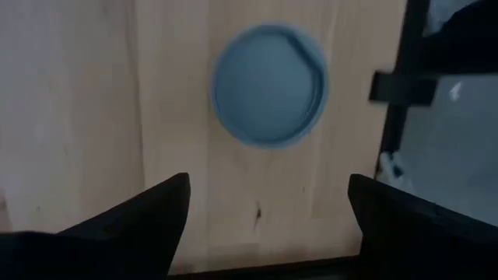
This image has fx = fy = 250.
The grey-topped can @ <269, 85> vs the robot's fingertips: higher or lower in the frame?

higher

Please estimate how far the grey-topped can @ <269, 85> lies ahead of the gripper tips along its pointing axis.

31 mm

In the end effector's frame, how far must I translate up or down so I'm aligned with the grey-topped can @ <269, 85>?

39 mm up

